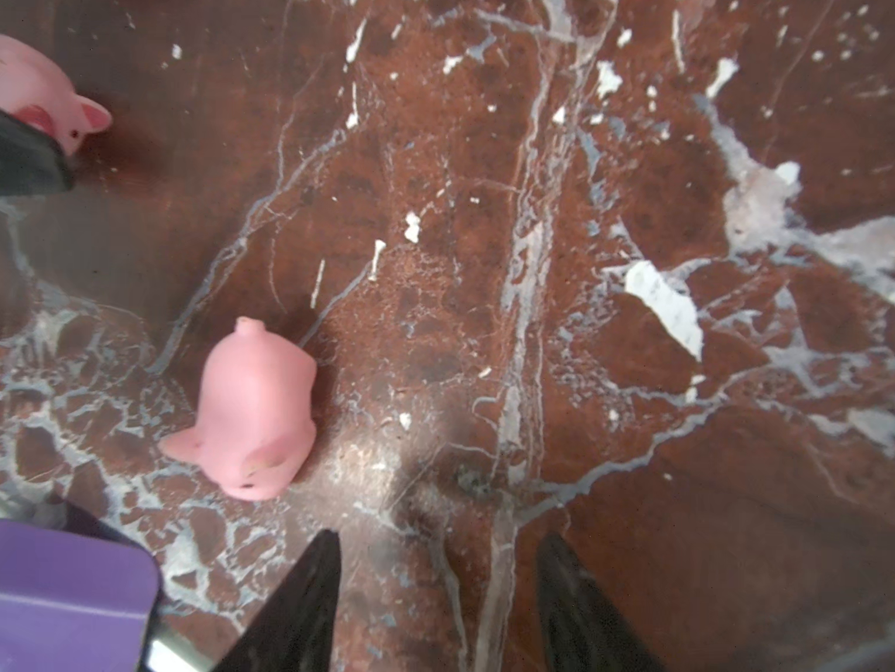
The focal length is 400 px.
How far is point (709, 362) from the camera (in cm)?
10.2
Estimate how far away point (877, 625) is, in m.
0.090
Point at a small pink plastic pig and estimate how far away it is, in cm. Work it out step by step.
Location: (250, 441)
Edge pixels: (201, 380), (310, 450)
Span in pixels = sqrt((310 - 201)^2 + (450 - 380)^2) = 130 px
Actual span: about 3.5 cm
Depth = focal length * actual span / span in pixels = 400 * 3.5 / 130 = 10.8 cm
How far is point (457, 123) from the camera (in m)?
0.122
